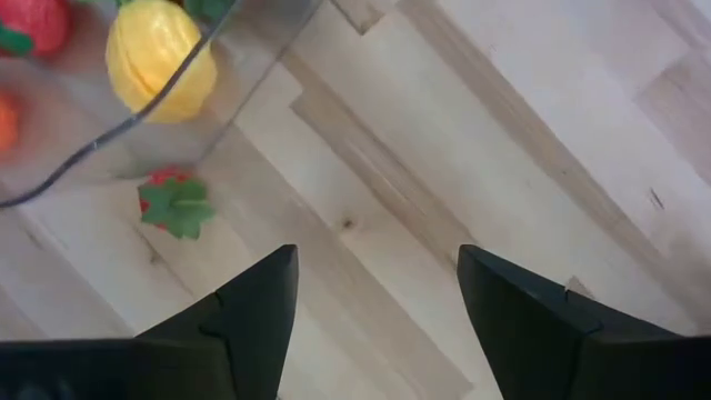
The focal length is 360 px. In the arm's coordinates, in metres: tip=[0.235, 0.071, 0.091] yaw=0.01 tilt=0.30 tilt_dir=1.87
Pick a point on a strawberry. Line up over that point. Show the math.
Strawberry: at (176, 200)
Where the gripper would land: (388, 219)
Gap right in the image: about -0.113 m
Gap up in the image: about 0.013 m
Image right, in the arm's axes = (cos(yaw), sin(yaw)) = (cos(0.01), sin(0.01)) = (1.000, 0.010)
Image up, in the arm's axes = (-sin(yaw), cos(yaw)) = (-0.010, 1.000)
Move = gap right * image right + gap up * image up = -0.113 * (1.000, 0.010) + 0.013 * (-0.010, 1.000) = (-0.113, 0.012) m
Goal = tip + move = (0.235, 0.071) + (-0.113, 0.012) = (0.122, 0.083) m
Length of the move = sqrt((-0.113)^2 + 0.012^2) = 0.114 m
Lined up already (within 0.02 m)? 0.114 >= 0.02, so no
